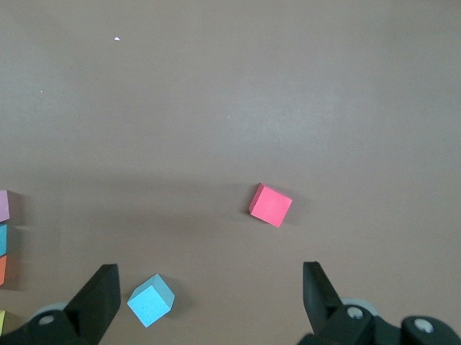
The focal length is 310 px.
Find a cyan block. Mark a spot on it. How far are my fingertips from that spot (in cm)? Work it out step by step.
Where the fingertips would meet: at (212, 266), depth ≈ 16.4 cm
Cyan block: at (150, 300), depth ≈ 58.3 cm
Ahead = object depth − fingertip depth = 58.3 − 16.4 = 41.9 cm
Right of the fingertips ≈ -14.3 cm
Down from the fingertips ≈ 21.7 cm
Total distance = √(ahead² + right² + down²) = √(41.9² + (-14.3)² + 21.7²) = 49.3 cm
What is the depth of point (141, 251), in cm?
64.1
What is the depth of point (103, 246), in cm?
64.0
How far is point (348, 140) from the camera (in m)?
0.640
